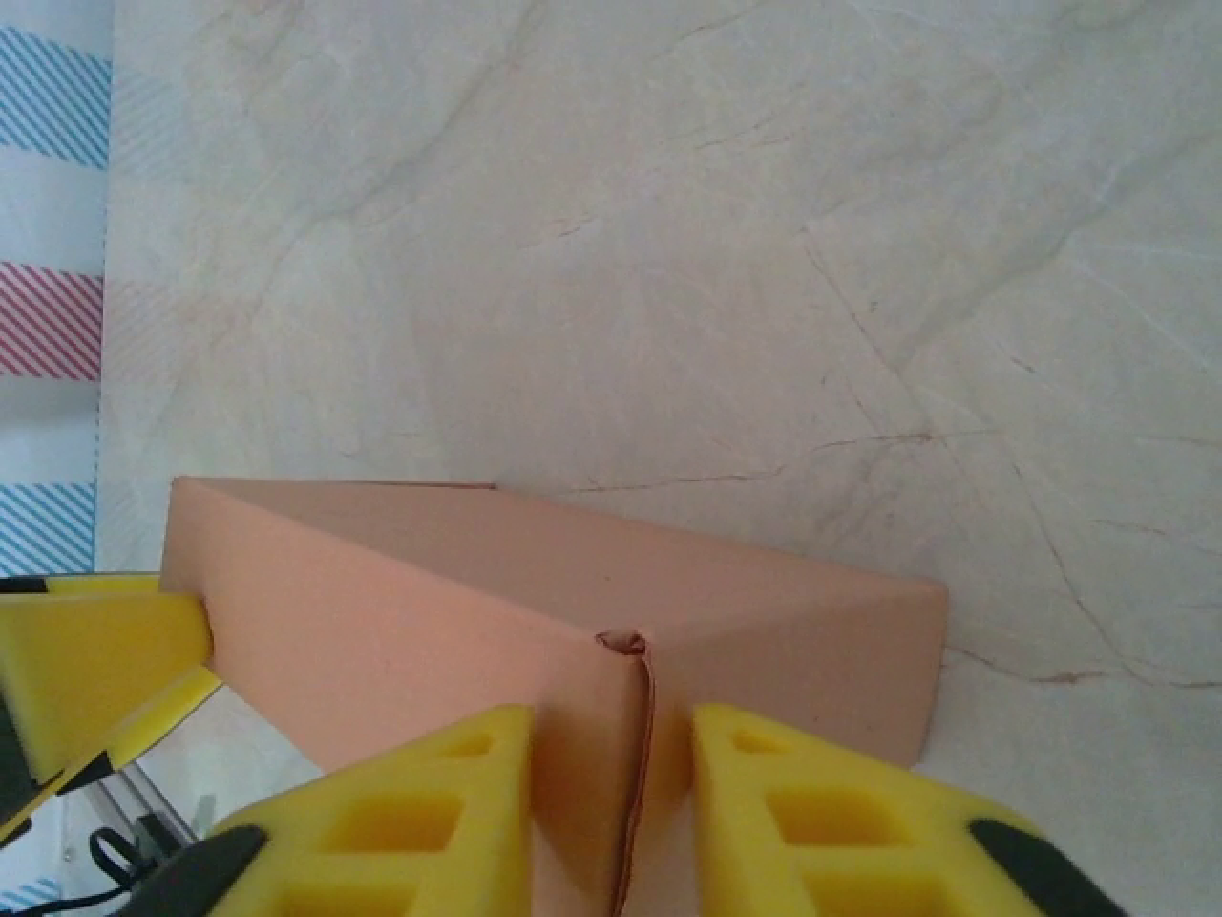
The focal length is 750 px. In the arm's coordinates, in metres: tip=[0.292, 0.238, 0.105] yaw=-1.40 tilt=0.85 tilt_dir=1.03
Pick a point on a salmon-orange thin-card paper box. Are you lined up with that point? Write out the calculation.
Salmon-orange thin-card paper box: at (379, 612)
Where the gripper would land if lowered vertically: (614, 744)
Gap right in the image ≈ -0.044 m
Gap up in the image ≈ 0.013 m
Image right, in the arm's axes = (cos(yaw), sin(yaw)) = (cos(-1.40), sin(-1.40)) = (0.170, -0.985)
Image up, in the arm's axes = (-sin(yaw), cos(yaw)) = (0.985, 0.170)
Move = gap right · image right + gap up · image up = -0.044 · (0.170, -0.985) + 0.013 · (0.985, 0.170) = (0.005, 0.046) m
Target = tip + move = (0.292, 0.238) + (0.005, 0.046) = (0.297, 0.284) m
Length of the move = √(0.005² + 0.046²) = 0.046 m
Lined up (within 0.02 m)? 0.046 ≥ 0.02, so no
